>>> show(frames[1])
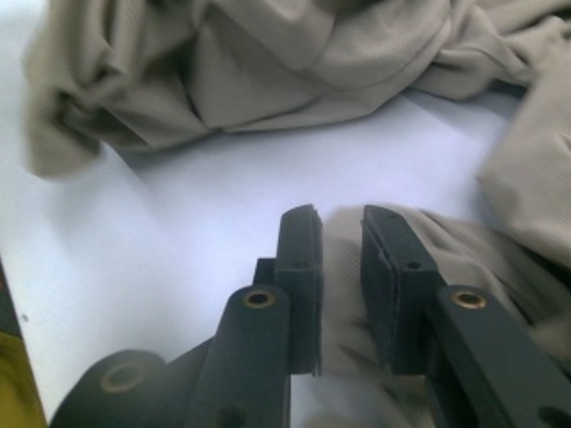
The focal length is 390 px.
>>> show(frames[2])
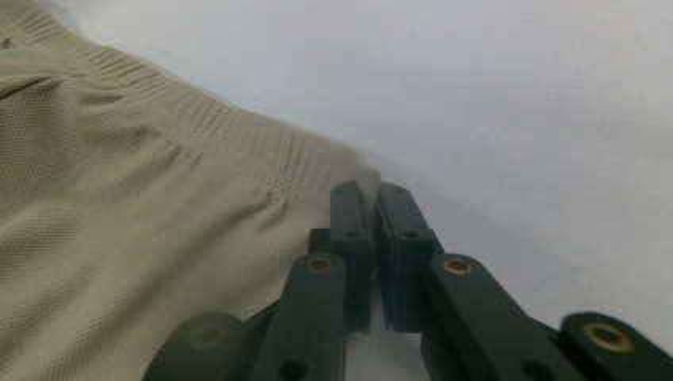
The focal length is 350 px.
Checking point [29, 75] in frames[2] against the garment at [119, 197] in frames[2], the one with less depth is the garment at [119, 197] in frames[2].
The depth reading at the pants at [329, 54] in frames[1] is 15.4cm.
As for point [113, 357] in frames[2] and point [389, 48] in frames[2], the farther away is point [389, 48] in frames[2].
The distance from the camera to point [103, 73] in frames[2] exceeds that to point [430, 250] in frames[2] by 8.7cm.
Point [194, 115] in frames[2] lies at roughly 13.8cm from the camera.
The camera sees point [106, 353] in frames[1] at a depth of 13.4cm.
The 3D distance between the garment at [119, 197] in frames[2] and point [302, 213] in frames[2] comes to 6.8cm.
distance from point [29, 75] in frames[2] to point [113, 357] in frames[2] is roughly 13.7cm
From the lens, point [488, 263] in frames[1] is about 11.1cm away.
